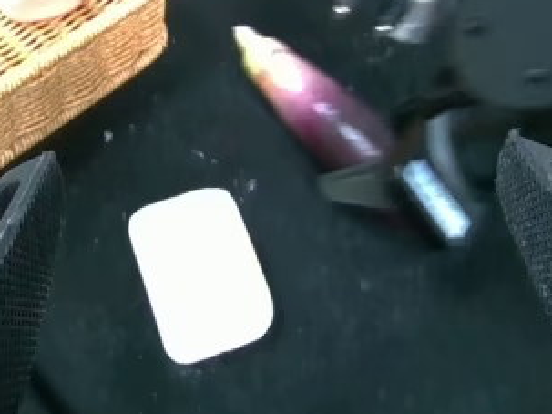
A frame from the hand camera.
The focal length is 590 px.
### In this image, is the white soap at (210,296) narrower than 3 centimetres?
No.

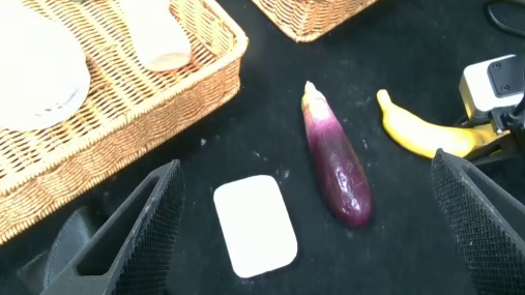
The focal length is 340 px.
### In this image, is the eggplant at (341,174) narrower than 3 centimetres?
No.

